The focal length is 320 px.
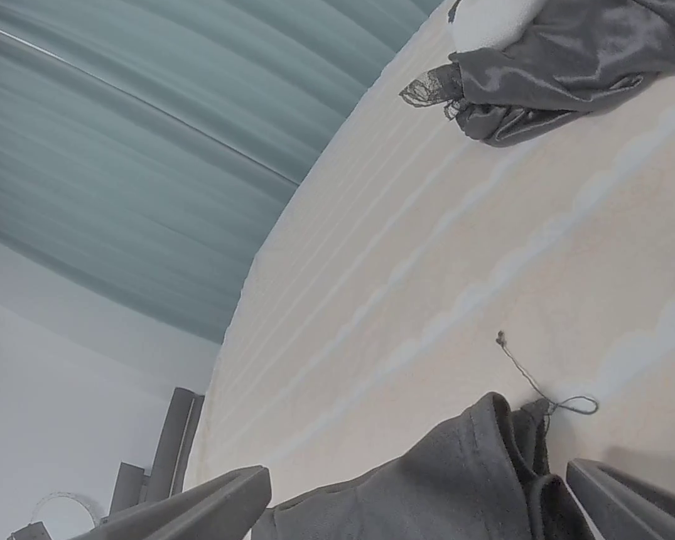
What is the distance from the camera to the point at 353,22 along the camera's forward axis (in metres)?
1.191

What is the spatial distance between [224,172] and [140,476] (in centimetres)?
198.3

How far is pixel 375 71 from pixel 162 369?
2.368 meters

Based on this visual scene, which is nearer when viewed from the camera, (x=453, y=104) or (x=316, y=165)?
(x=453, y=104)

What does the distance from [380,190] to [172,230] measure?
1.867m

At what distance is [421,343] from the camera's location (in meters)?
0.190

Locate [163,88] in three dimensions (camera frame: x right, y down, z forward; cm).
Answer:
(-84.5, -85.2, 140.5)

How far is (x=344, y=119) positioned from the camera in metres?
1.473

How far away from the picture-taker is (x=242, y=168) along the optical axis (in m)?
1.669

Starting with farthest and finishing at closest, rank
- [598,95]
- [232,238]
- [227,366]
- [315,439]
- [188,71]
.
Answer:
[232,238], [188,71], [227,366], [315,439], [598,95]

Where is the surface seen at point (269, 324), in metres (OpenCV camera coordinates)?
(-0.130, 0.102, 0.618)

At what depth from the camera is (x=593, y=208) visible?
0.120 metres

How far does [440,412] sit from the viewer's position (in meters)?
0.151

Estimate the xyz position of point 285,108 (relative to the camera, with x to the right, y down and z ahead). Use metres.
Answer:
(-0.258, -0.739, 1.463)

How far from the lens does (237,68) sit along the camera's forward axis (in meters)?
1.350

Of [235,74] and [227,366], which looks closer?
[227,366]

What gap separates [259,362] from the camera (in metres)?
0.563

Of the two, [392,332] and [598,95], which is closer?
[598,95]

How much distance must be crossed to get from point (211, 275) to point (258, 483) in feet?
7.304

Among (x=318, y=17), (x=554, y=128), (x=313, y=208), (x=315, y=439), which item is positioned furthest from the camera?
(x=318, y=17)

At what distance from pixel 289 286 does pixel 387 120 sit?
0.349m

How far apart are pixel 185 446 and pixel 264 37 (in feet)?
7.993

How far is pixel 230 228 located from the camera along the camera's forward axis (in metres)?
1.909
